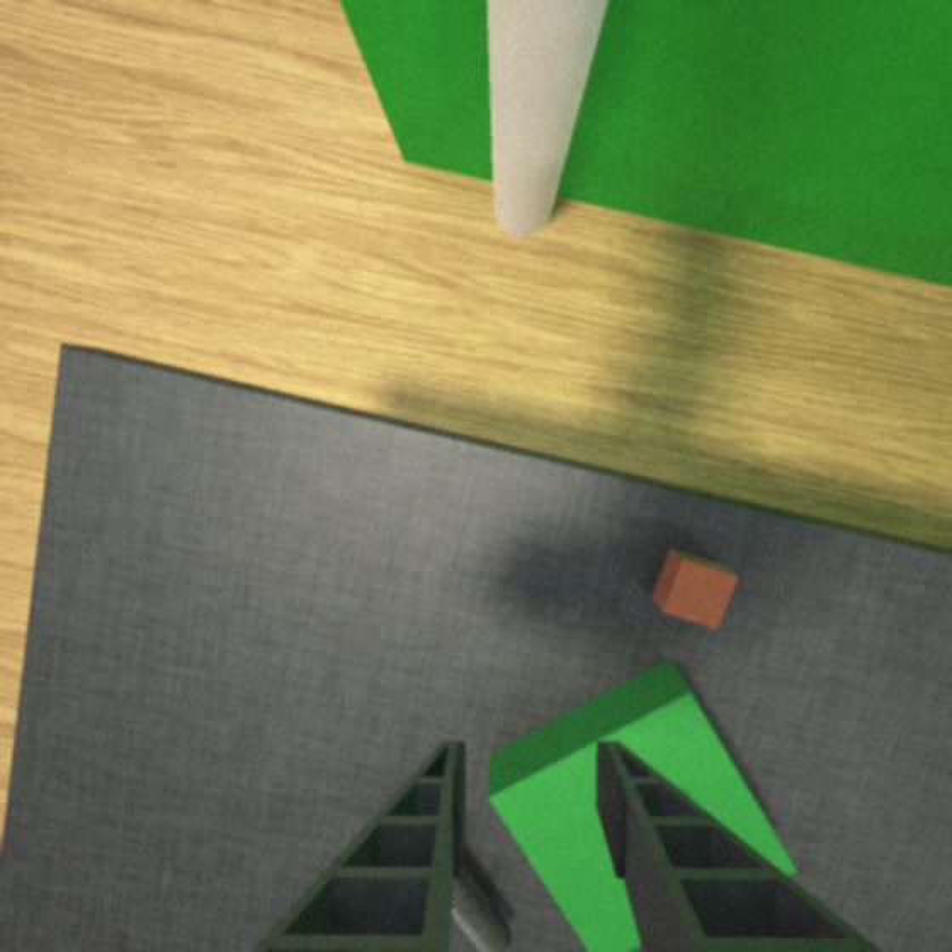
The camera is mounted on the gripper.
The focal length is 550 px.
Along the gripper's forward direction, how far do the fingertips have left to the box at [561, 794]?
Roughly 4.8 in ahead of the tips.
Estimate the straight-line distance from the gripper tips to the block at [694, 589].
My estimate: 6.2 in.
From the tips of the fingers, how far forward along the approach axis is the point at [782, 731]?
That'd be 6.0 in.
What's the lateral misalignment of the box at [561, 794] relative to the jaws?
About 1.0 in right.
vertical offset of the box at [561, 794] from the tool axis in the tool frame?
Roughly 3.7 in down.
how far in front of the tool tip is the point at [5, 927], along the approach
Around 6.7 in forward.
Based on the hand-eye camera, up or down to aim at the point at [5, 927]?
Down.
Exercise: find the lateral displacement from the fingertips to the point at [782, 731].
5.7 in right, more or less.
